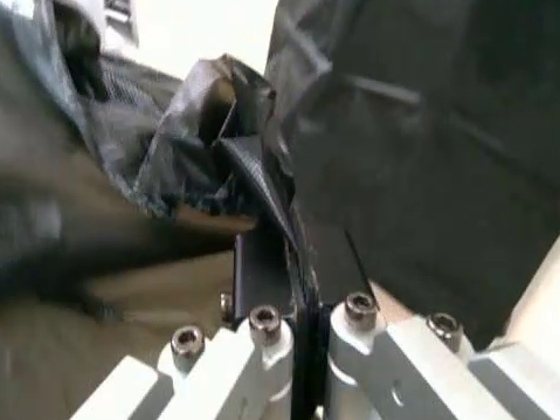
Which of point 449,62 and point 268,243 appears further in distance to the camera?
point 449,62

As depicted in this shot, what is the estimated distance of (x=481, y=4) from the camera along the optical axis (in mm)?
255

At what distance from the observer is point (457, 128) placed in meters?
0.287

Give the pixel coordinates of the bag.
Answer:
[212, 129]

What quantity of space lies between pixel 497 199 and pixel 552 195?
3.1cm

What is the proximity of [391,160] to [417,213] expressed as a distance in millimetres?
41

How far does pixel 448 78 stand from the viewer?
0.279 m

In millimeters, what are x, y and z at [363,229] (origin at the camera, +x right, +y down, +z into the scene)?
(72, 13, 340)

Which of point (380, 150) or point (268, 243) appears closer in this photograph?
point (268, 243)

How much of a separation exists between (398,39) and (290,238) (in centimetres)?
20.1

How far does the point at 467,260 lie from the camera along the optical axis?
1.040 ft

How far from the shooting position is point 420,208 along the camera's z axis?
1.056 feet

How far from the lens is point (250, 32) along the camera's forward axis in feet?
1.606

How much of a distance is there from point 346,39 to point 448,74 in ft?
0.240

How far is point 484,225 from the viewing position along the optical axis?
30.1 centimetres

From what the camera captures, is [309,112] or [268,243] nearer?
[268,243]

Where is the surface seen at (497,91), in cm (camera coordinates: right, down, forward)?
(14.4, -5.9, 26.7)

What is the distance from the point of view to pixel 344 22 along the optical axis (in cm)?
28.7
